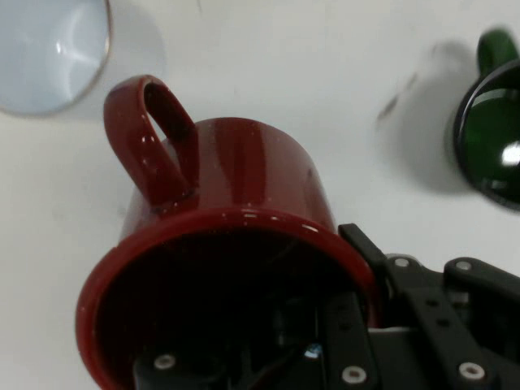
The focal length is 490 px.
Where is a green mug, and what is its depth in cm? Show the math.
Position in the image: (491, 147)
Edges: (486, 32), (486, 196)
Size in pixels = 196 - 32 = 164 px
True size ≈ 11.2 cm
Depth = focal length * true size / size in pixels = 490 * 11.2 / 164 = 33.5 cm
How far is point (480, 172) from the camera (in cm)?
34.8
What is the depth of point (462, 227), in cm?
35.9
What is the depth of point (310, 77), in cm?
36.7
